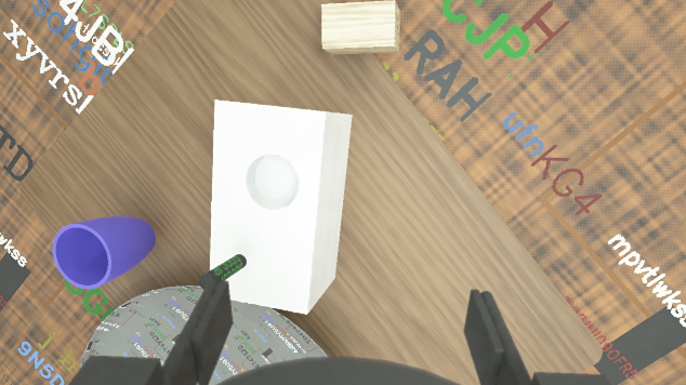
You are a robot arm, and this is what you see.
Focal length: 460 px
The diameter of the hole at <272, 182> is 1.3 inches.
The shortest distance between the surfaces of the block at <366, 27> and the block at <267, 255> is 1.5 inches.
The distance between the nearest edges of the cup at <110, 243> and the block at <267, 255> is 3.1 inches.
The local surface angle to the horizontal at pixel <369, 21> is 0 degrees.
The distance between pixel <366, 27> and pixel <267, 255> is 6.0 inches.
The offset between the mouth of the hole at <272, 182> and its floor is 0.6 inches.
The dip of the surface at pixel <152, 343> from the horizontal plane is 0 degrees.
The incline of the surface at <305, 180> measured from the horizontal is 0 degrees.
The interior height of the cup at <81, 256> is 2.4 inches.
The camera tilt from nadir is 15 degrees.
